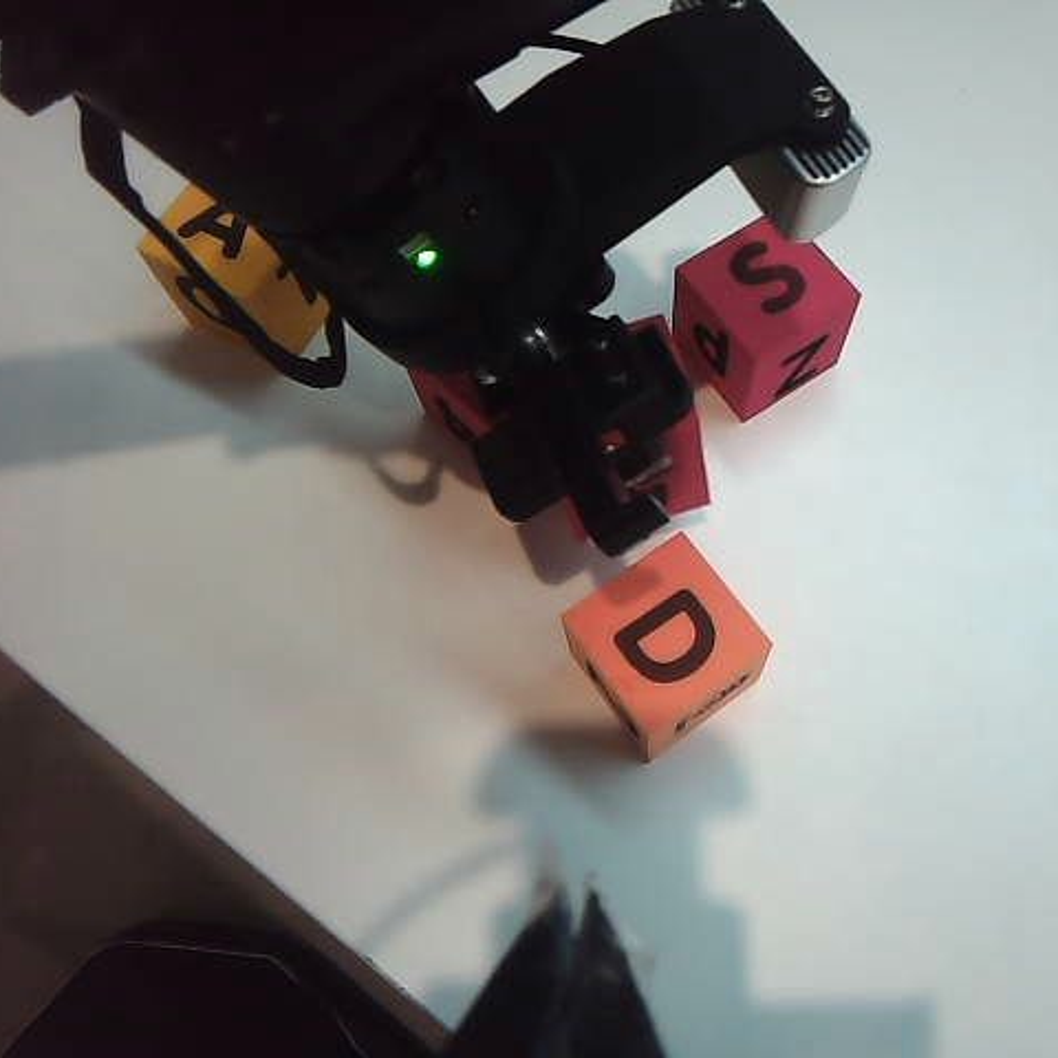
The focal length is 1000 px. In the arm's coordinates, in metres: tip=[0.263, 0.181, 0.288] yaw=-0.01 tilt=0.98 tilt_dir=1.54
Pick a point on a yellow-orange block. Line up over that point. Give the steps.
Yellow-orange block: at (236, 254)
Where the gripper would land: (621, 964)
Gap right in the picture ~ -0.152 m
Gap up in the picture ~ 0.238 m
Picture right, in the arm's axes = (cos(yaw), sin(yaw)) = (cos(-0.01), sin(-0.01)) = (1.000, -0.010)
Picture up, in the arm's axes = (-sin(yaw), cos(yaw)) = (0.010, 1.000)
Move = gap right * picture right + gap up * picture up = -0.152 * (1.000, -0.010) + 0.238 * (0.010, 1.000) = (-0.150, 0.240) m
New position = tip + move = (0.263, 0.181) + (-0.150, 0.240) = (0.113, 0.421) m
Distance to move = sqrt((-0.150)**2 + 0.240**2) = 0.283 m
Lined up to begin with (within 0.02 m)? 0.283 >= 0.02, so no
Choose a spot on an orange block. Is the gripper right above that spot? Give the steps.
Orange block: at (666, 640)
Where the gripper would land: (621, 964)
Gap right in the picture ~ 0.011 m
Gap up in the picture ~ 0.096 m
Picture right, in the arm's axes = (cos(yaw), sin(yaw)) = (cos(-0.01), sin(-0.01)) = (1.000, -0.010)
Picture up, in the arm's axes = (-sin(yaw), cos(yaw)) = (0.010, 1.000)
Move = gap right * picture right + gap up * picture up = 0.011 * (1.000, -0.010) + 0.096 * (0.010, 1.000) = (0.012, 0.096) m
New position = tip + move = (0.263, 0.181) + (0.012, 0.096) = (0.275, 0.277) m
Distance to move = sqrt(0.012**2 + 0.096**2) = 0.097 m
Lined up (within 0.02 m)? 0.097 >= 0.02, so no
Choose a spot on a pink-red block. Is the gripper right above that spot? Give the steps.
Pink-red block: at (765, 307)
Where the gripper would land: (621, 964)
Gap right in the picture ~ 0.045 m
Gap up in the picture ~ 0.224 m
Picture right, in the arm's axes = (cos(yaw), sin(yaw)) = (cos(-0.01), sin(-0.01)) = (1.000, -0.010)
Picture up, in the arm's axes = (-sin(yaw), cos(yaw)) = (0.010, 1.000)
Move = gap right * picture right + gap up * picture up = 0.045 * (1.000, -0.010) + 0.224 * (0.010, 1.000) = (0.047, 0.224) m
New position = tip + move = (0.263, 0.181) + (0.047, 0.224) = (0.310, 0.405) m
Distance to move = sqrt(0.047**2 + 0.224**2) = 0.229 m
Lined up (within 0.02 m)? 0.229 >= 0.02, so no
